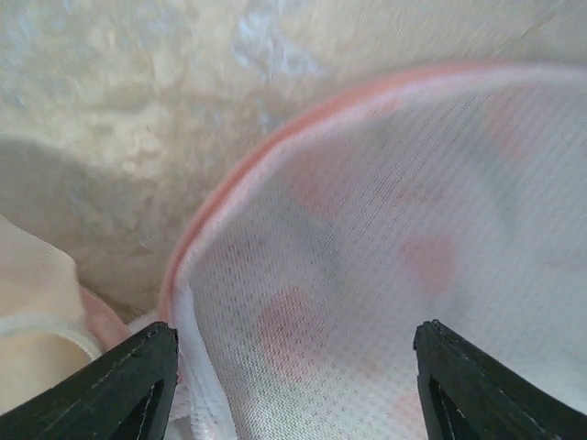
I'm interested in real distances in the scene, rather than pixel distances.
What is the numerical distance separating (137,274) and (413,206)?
0.296 feet

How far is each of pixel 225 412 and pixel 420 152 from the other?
10.4 centimetres

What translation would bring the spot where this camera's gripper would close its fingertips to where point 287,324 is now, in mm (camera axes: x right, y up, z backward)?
(-3, 0, -19)

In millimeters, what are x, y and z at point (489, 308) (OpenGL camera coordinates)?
(64, -29, -116)

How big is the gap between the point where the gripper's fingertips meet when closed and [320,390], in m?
0.031

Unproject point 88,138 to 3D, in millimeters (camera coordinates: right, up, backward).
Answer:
(-65, 25, -112)

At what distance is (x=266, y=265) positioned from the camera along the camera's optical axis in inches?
4.48

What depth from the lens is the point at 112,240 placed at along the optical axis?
113mm

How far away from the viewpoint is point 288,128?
11.4 centimetres

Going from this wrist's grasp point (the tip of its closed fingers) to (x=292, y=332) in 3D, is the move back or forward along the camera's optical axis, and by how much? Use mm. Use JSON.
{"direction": "forward", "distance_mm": 19}

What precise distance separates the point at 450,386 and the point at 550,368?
6.7 centimetres

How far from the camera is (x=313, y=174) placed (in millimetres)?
114

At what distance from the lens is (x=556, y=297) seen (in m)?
0.116

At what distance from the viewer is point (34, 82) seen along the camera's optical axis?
0.111m

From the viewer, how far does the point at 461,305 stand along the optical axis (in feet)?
0.379

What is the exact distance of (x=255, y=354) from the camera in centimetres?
11.4

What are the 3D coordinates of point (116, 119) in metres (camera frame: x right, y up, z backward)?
(-0.056, 0.031, -0.112)

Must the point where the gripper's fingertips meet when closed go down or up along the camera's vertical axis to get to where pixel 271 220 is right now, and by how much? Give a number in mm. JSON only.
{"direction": "up", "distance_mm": 33}

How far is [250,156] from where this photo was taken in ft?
0.372

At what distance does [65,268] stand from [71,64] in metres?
0.064

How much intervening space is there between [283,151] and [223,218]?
28 mm

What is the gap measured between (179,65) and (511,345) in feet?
0.458
